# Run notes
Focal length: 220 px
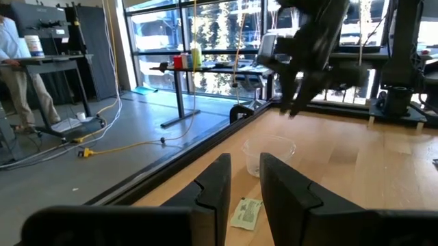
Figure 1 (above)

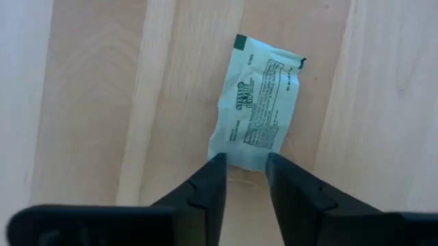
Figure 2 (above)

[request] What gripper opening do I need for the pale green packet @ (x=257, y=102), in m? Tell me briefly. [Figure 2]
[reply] The real-world width of the pale green packet @ (x=257, y=102) is close to 0.03 m.
